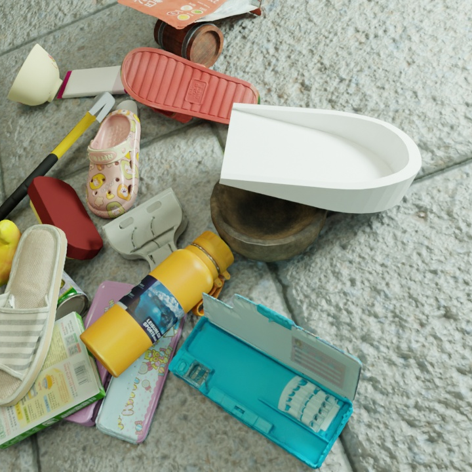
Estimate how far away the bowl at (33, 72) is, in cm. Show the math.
Edge pixels: (42, 46), (13, 101)
Physical size parallel to the image plane ~ 11.8 cm
Size in pixels = sqrt((42 - 13)**2 + (101 - 46)**2) = 62 px
Focal length ~ 600 px
Depth = focal length * physical size / size in pixels = 600 * 11.8 / 62 = 114.2 cm
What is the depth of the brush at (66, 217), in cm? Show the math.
Edge pixels: (40, 176), (87, 259)
Physical size parallel to the image plane ~ 15.6 cm
Size in pixels = sqrt((87 - 40)**2 + (259 - 176)**2) = 95 px
Depth = focal length * physical size / size in pixels = 600 * 15.6 / 95 = 98.5 cm
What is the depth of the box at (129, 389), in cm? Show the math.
Edge pixels: (130, 284), (82, 425)
Physical size parallel to the image plane ~ 21.1 cm
Size in pixels = sqrt((130 - 82)**2 + (425 - 284)**2) = 149 px
Depth = focal length * physical size / size in pixels = 600 * 21.1 / 149 = 85.0 cm
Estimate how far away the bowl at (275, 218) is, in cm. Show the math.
Edge pixels: (209, 202), (321, 230)
Physical size parallel to the image plane ~ 16.4 cm
Size in pixels = sqrt((321 - 209)**2 + (230 - 202)**2) = 115 px
Depth = focal length * physical size / size in pixels = 600 * 16.4 / 115 = 85.6 cm
